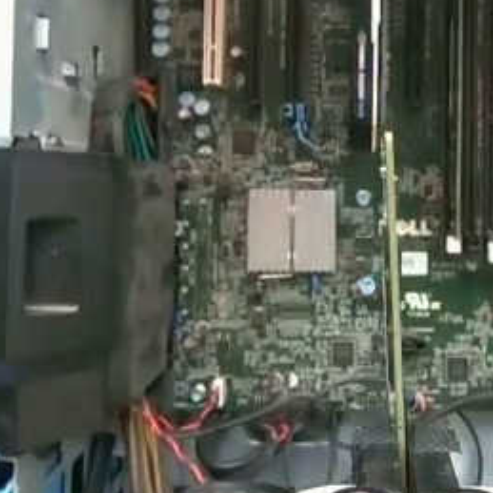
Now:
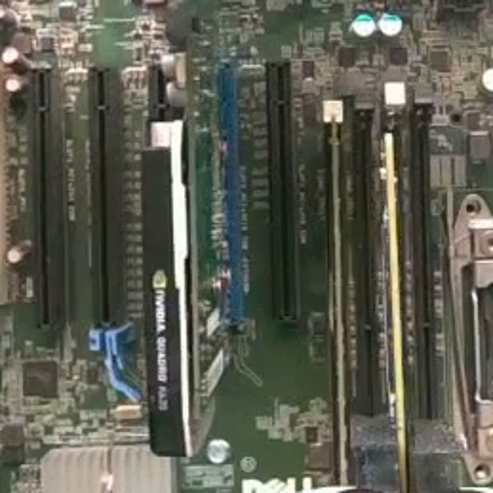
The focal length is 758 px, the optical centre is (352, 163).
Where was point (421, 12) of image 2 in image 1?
out of view
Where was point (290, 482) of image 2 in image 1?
[411, 222]
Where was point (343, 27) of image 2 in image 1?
out of view
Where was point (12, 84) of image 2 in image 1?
out of view
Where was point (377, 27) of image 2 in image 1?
out of view
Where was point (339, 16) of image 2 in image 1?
out of view
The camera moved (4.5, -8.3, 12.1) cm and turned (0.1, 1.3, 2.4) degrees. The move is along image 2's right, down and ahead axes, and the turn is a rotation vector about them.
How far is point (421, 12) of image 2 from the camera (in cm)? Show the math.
Same point in image 1: out of view, so can't triangulate
Estimated depth ≈ 27.3 cm
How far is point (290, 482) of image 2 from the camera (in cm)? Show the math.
Same point in image 1: (411, 222)
Lens distortion: small
Corrected for the turn = (411, 222) rotated by (-0.1, -1.3, -2.4) degrees = (396, 221)
Parallax in y = 221 - 482 = -261 px
Pixels from centre = 221 - 163 = 58 px
Depth = (focal length × move down - pixels from centre × move ahead) / parallax = (758 × (-8.3) - 58 × 12.1) / (-261) = (-6291.4 - 701.8) / (-261) = -6993.2 / (-261) = 26.8 cm
